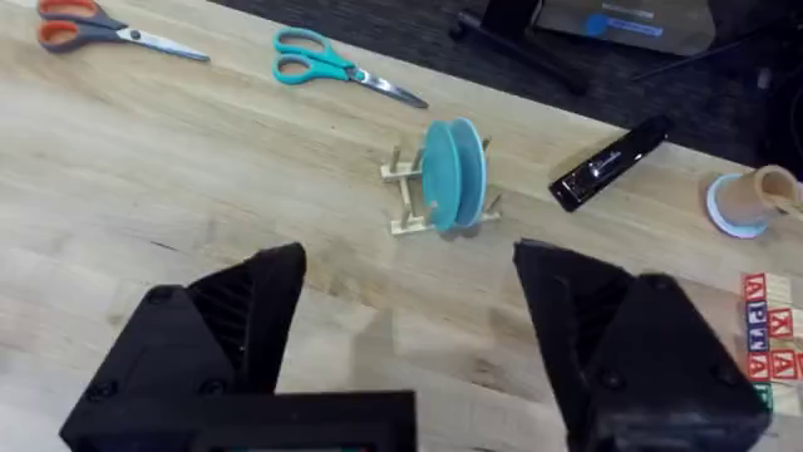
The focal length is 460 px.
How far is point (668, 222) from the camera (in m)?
0.565
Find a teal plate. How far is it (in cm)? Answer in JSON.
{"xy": [442, 162], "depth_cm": 46.0}
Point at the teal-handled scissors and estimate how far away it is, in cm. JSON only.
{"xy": [328, 67], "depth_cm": 57.0}
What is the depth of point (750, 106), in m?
1.740
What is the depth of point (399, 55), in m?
1.645
